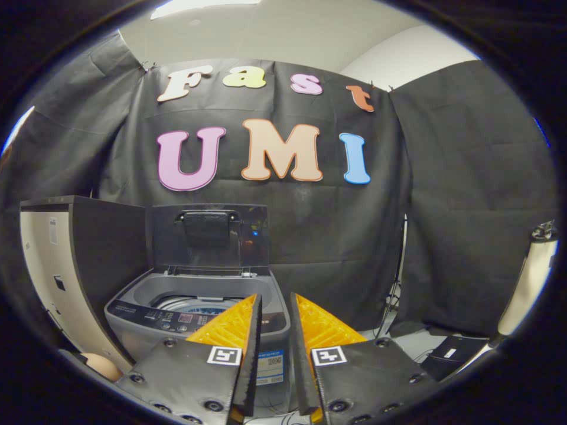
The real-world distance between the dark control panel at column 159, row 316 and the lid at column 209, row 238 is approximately 0.29 m.
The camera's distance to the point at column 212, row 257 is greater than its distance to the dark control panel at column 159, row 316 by 0.25 m.
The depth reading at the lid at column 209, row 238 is 0.50 m.
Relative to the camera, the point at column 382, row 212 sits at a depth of 0.83 m.
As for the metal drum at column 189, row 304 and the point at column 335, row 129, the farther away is the point at column 335, row 129.
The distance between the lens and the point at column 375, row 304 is 0.87 m.
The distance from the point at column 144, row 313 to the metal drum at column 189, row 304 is 0.23 m.
